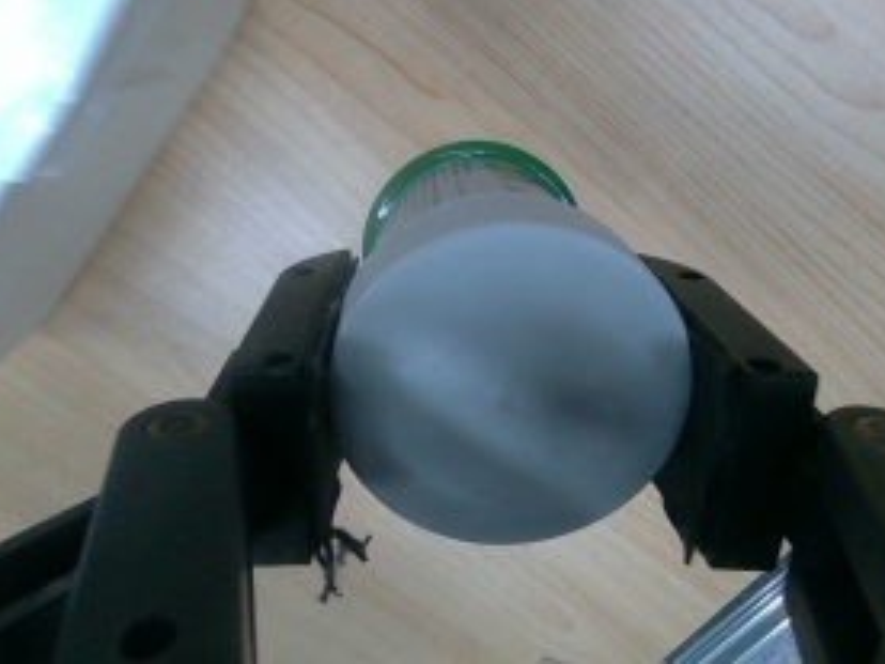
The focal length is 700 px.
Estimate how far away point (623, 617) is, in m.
0.295
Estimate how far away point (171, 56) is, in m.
0.188
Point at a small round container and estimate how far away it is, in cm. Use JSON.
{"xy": [511, 367], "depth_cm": 8.0}
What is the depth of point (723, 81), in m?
0.227
